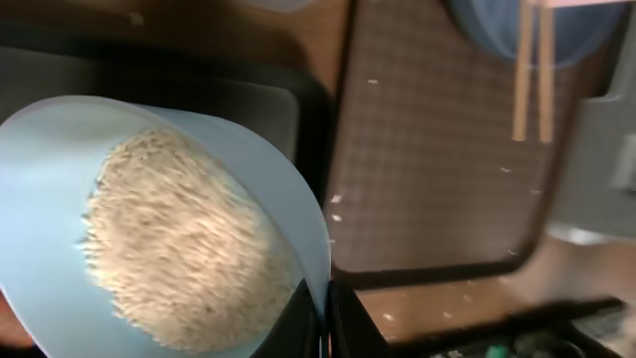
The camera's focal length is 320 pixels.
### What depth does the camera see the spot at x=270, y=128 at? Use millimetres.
Looks like 233 mm.

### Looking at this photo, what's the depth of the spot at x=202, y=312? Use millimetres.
Around 122 mm.

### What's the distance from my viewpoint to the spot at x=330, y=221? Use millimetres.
Roughly 272 mm from the viewpoint.

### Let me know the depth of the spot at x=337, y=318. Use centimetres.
6.8 cm from the camera.

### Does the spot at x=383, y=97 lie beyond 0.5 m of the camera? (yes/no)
No.

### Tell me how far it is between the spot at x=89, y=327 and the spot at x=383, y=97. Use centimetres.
Just about 23.6 cm.

